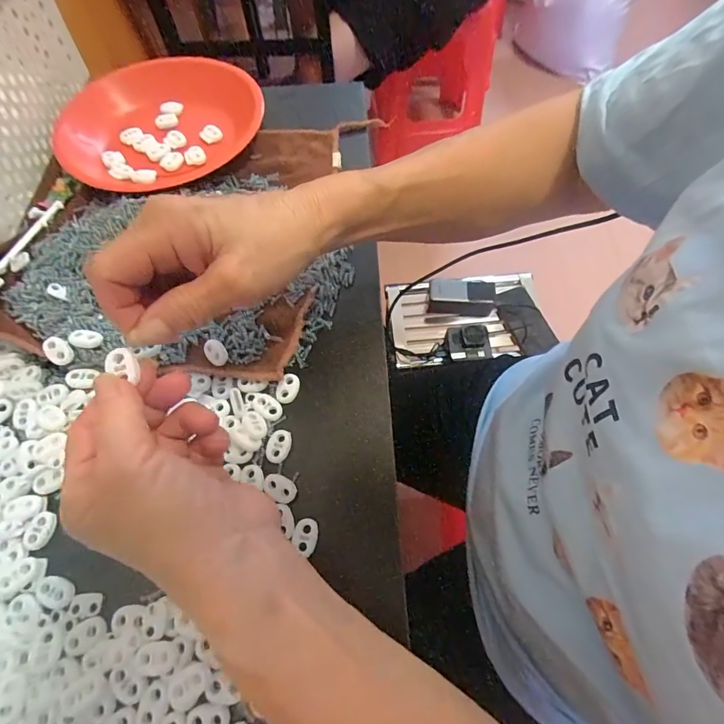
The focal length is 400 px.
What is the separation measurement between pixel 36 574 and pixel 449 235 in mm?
351

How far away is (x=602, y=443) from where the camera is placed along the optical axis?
22.1 cm

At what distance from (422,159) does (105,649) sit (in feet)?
1.143

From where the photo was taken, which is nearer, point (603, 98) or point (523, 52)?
point (603, 98)

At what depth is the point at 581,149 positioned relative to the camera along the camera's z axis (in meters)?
0.266

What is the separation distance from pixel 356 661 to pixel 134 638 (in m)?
0.147

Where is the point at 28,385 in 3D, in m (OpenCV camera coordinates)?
(-0.243, 0.017, 0.292)

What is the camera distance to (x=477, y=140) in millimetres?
271

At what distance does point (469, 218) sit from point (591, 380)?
0.452 feet

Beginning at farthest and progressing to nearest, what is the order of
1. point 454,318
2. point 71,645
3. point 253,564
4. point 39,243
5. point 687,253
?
point 454,318 → point 39,243 → point 71,645 → point 687,253 → point 253,564

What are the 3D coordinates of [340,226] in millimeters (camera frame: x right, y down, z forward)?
(-13, -79, 233)

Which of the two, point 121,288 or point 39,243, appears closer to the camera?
point 121,288

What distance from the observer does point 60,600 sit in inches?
9.45

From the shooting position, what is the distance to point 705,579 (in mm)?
158

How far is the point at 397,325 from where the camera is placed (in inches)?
32.23

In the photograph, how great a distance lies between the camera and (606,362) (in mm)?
227

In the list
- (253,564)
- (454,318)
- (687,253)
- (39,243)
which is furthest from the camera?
(454,318)

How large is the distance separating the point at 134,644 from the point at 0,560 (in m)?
0.103

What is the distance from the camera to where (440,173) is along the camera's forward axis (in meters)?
0.256

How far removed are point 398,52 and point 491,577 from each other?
1211mm

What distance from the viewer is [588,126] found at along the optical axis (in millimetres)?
261

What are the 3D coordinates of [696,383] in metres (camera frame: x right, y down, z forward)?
(0.149, 0.010, 0.178)

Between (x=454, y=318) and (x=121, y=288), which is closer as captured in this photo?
(x=121, y=288)
